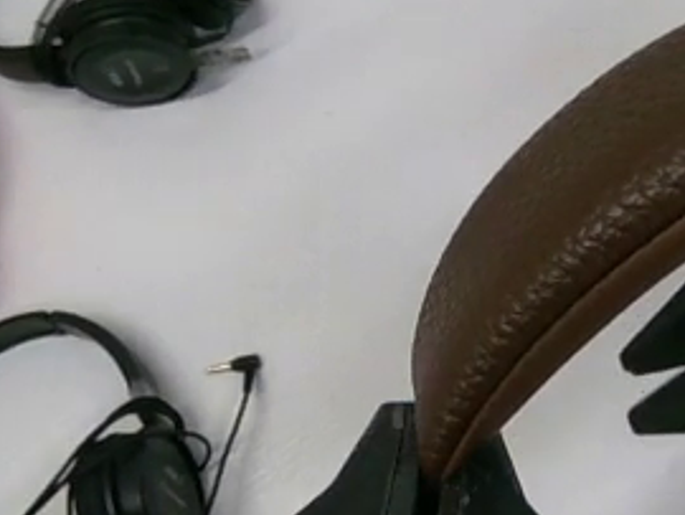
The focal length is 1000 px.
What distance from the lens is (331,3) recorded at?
576 mm

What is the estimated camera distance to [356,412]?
49.5 cm

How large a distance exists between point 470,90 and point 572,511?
0.758 ft

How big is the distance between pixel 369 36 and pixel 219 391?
0.212 meters

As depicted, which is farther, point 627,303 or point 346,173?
point 346,173

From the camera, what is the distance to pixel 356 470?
0.384 ft

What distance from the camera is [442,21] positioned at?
56.2 cm

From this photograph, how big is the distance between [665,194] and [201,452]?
42.2 cm

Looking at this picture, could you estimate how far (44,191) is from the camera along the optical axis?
0.562 metres

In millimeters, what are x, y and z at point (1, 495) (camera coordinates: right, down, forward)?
(-165, 117, 507)

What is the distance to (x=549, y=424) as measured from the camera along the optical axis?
477 millimetres

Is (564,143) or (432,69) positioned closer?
(564,143)

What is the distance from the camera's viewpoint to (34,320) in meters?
0.514

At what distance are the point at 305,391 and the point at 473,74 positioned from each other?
0.640 feet

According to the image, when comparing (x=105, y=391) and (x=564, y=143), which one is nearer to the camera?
(x=564, y=143)

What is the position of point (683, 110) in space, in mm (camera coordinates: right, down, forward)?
(37, -16, 106)

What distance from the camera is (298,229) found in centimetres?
53.3

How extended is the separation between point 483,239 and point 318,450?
38.4cm

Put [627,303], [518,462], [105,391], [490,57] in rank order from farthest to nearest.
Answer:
1. [490,57]
2. [105,391]
3. [518,462]
4. [627,303]

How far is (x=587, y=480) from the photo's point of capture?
1.526ft

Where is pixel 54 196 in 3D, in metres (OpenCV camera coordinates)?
(-0.151, -0.032, 0.560)

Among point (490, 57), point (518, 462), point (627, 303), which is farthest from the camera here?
point (490, 57)
